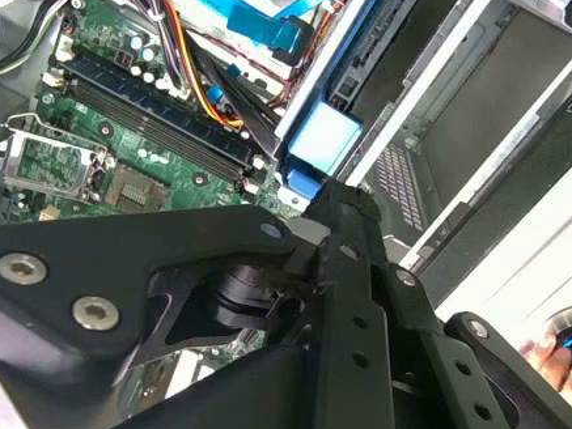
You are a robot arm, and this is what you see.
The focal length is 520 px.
Could you tell me how far apart the point at 90,223 and the point at 4,260 really are?
1.8 centimetres
From the viewpoint of this shot, is the point at 142,322 under 18 centimetres away? (yes/no)
Yes
How far away does the point at 90,223 sit from the point where this was shot?
8.8 centimetres
Pick the nearer of the point at 4,260 and the point at 176,175.
The point at 4,260
Distance of the point at 275,315 relative to the point at 176,175?
30.2 centimetres
